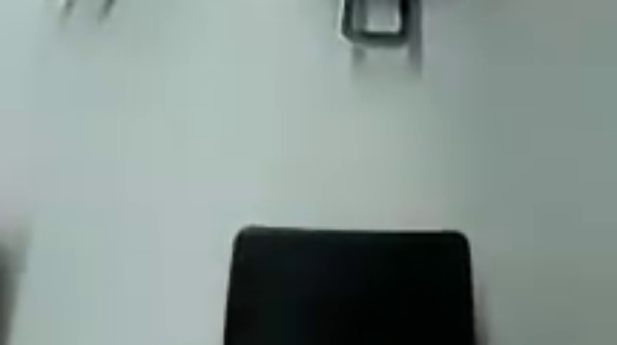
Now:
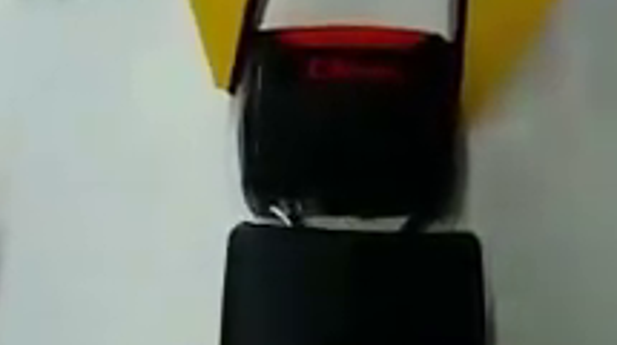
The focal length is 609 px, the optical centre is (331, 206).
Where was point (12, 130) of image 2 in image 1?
[42, 144]
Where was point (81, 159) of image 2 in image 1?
[107, 171]
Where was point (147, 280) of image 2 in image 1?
[164, 282]
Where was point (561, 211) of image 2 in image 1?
[563, 224]
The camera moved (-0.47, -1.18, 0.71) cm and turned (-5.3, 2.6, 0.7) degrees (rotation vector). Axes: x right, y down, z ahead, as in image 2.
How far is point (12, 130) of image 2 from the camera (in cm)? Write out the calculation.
Match in image 1: (42, 144)
Lens distortion: too large to triangulate
Depth by eye ≈ 15.9 cm
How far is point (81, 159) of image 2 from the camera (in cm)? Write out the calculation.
Match in image 1: (107, 171)
Lens distortion: too large to triangulate
Depth by eye ≈ 15.5 cm
